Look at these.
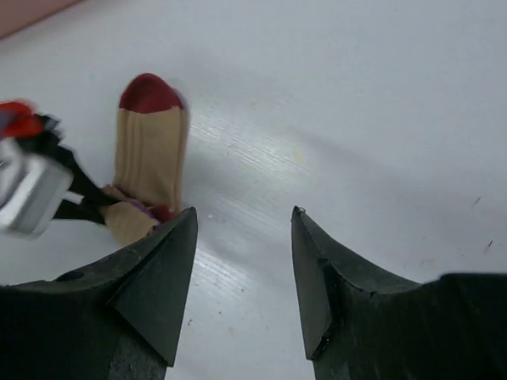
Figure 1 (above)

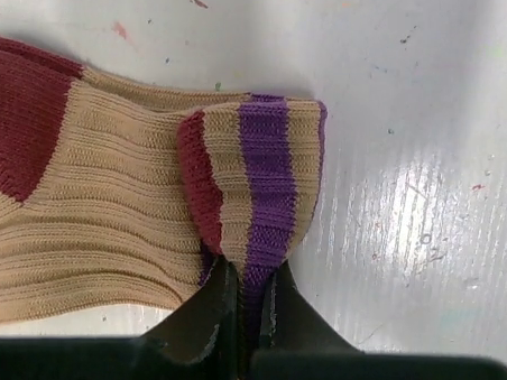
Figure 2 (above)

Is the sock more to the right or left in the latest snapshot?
Left.
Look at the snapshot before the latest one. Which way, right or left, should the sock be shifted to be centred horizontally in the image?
Right.
